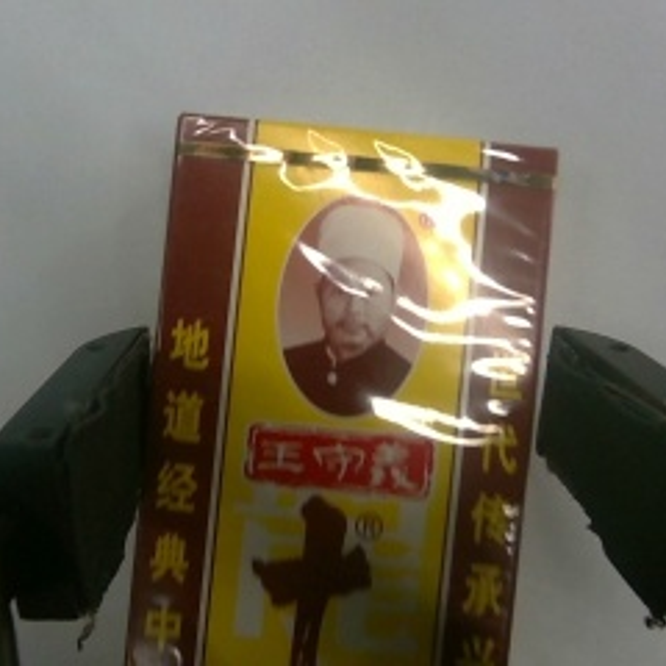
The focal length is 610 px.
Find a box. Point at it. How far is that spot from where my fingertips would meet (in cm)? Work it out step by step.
Where the fingertips would meet: pixel (343, 367), depth ≈ 11.2 cm
Box: pixel (342, 353), depth ≈ 8.0 cm
Forward = object depth - fingertip depth = 8.0 - 11.2 = -3.2 cm
Right of the fingertips ≈ -0.3 cm
Down from the fingertips ≈ -0.4 cm
Distance = √(forward² + right² + down²) = √((-3.2)² + (-0.3)² + (-0.4)²) = 3.2 cm
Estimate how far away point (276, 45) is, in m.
0.118
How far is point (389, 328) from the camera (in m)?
0.080
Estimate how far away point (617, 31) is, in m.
0.116
